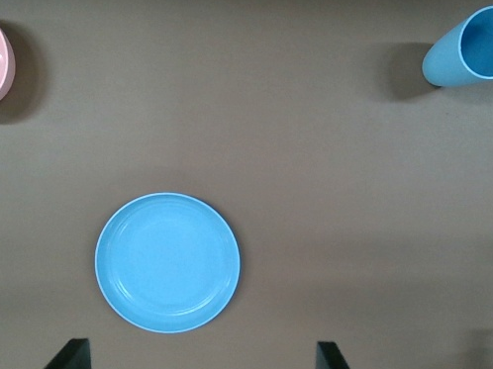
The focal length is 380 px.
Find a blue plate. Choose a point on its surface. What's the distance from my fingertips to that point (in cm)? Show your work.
Where the fingertips would meet: pixel (206, 350), depth ≈ 16.4 cm
Blue plate: pixel (166, 251), depth ≈ 54.2 cm
Ahead = object depth − fingertip depth = 54.2 − 16.4 = 37.8 cm
Right of the fingertips ≈ -8.2 cm
Down from the fingertips ≈ -0.3 cm
Total distance = √(ahead² + right² + down²) = √(37.8² + (-8.2)² + (-0.3)²) = 38.7 cm
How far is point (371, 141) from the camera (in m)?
0.531
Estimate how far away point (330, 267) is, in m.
0.552
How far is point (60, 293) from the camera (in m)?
0.550
